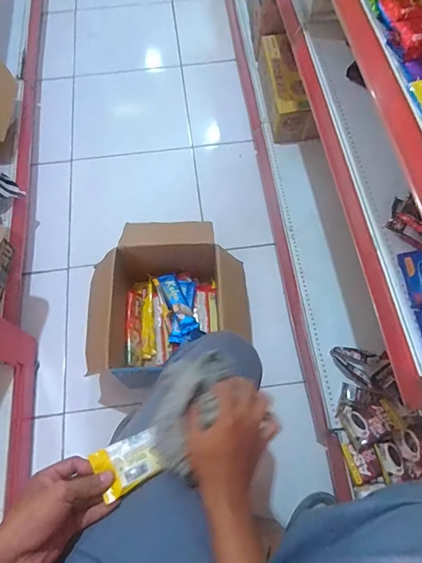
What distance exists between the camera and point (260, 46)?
4.042 feet

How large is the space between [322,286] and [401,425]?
34.4cm

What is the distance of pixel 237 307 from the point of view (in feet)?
2.92

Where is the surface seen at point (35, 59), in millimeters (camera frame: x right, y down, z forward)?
(-664, -840, 1482)

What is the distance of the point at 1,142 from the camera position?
1141mm

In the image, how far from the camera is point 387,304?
0.66 metres

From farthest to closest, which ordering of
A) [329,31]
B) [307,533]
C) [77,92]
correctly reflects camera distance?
[77,92] > [329,31] > [307,533]

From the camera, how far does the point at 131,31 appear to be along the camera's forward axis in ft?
5.21

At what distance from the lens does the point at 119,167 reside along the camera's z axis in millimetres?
1311

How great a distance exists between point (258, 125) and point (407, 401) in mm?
950

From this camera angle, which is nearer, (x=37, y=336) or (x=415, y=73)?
(x=415, y=73)

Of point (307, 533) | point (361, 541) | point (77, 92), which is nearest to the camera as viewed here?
point (361, 541)

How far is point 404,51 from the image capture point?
1.796 feet

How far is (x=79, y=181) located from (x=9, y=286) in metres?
0.43

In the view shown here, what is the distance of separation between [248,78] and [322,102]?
1.903 feet

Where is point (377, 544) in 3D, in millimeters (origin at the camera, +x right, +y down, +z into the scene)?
(184, 291, 433)

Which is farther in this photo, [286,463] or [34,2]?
[34,2]

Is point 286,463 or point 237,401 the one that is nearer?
point 237,401

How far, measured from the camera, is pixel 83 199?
1248 millimetres

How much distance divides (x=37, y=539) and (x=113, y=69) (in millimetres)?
1560

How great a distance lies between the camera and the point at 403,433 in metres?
0.78

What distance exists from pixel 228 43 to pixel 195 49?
17.1 centimetres

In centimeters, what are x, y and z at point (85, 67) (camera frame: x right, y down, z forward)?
(-48.3, -82.4, 150.7)
